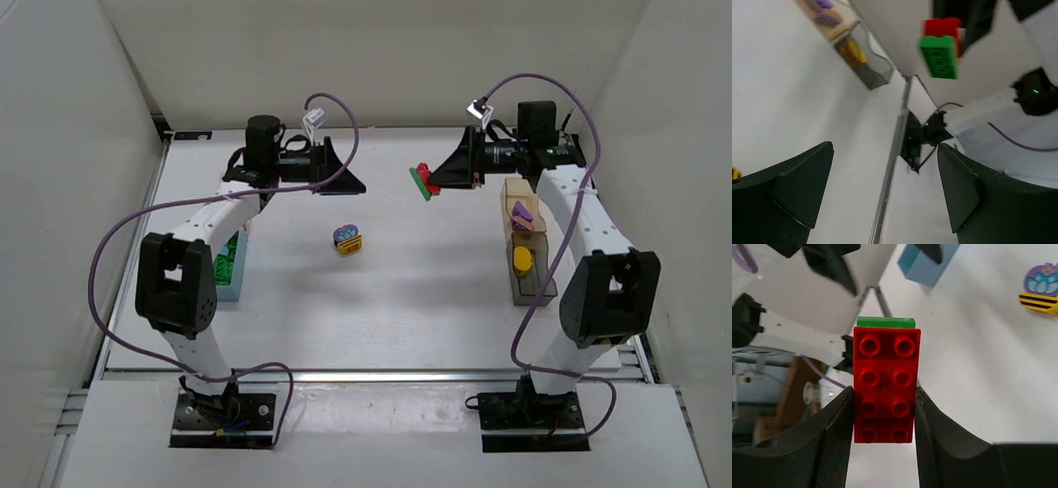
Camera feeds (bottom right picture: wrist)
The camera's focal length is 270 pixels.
Along the viewing direction, how far away is the red brick located at (x=886, y=384)?
From the lens, the red brick located at (x=886, y=384) is about 135 millimeters away.
From this vantage point, how far off is the spot at pixel (x=1051, y=405)?
The image puts the spot at pixel (x=1051, y=405) at a depth of 353 millimeters.
What's the camera depth reading for the spot at pixel (x=905, y=469)?
From the lens, the spot at pixel (x=905, y=469) is about 611 millimeters away.
